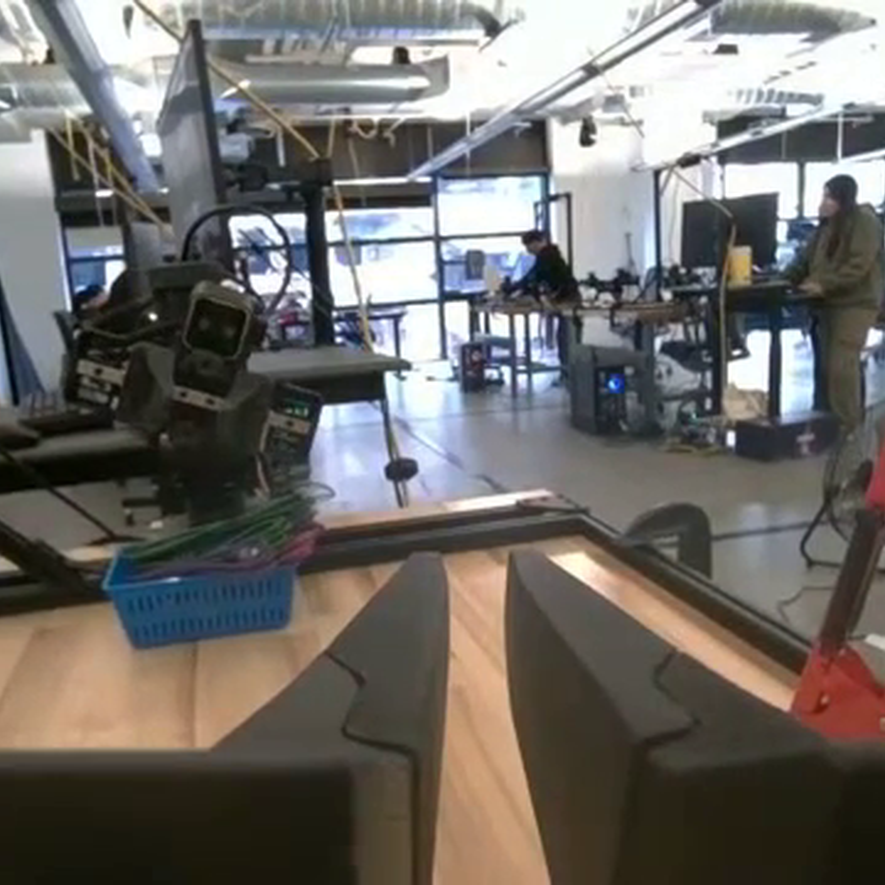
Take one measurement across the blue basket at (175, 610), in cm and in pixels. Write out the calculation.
True size ≈ 13.4 cm
Edges: (115, 600), (289, 612)
Size in pixels = √((289 − 115)² + (612 − 600)²) = 174 px
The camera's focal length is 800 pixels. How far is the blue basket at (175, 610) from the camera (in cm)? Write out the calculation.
Distance from the camera = focal length × true size ÷ size in pixels = 800 × 13.4 ÷ 174 = 61.6 cm
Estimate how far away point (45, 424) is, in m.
1.213
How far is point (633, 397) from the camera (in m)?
5.440
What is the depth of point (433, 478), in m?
4.409
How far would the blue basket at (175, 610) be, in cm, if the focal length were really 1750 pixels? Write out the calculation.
Distance from the camera = focal length × true size ÷ size in pixels = 1750 × 13.4 ÷ 174 = 134.8 cm
